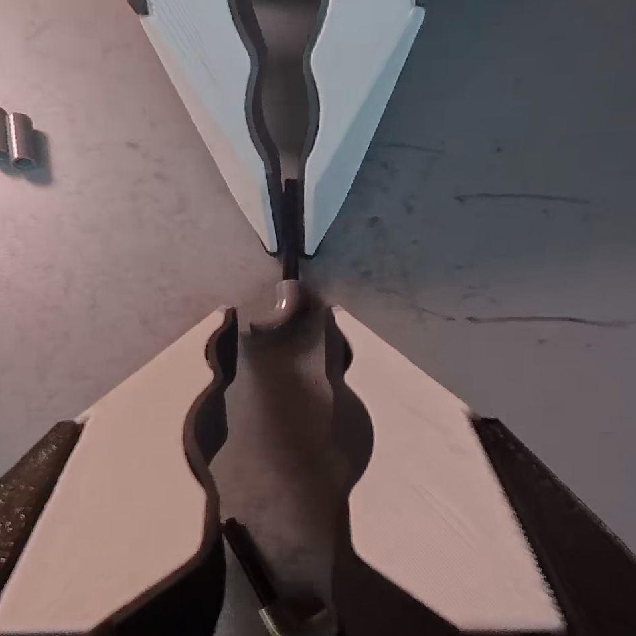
### what is distance of the grey table at (552, 145) to the camera
Approx. 17.1 centimeters

### How much further from the lens than the point at (143, 11) is the point at (507, 300)?
Approx. 3.1 centimeters

### Report the depth value at the point at (136, 427).
Approx. 9.1 centimeters

